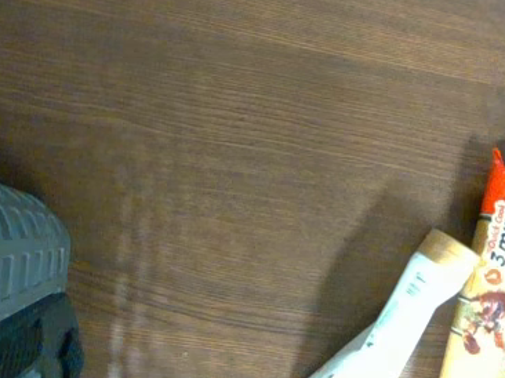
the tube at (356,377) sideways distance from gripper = Right by 1.9 inches.
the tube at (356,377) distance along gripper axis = 7.3 inches.
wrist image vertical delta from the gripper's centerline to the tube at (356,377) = Down by 10.3 inches.
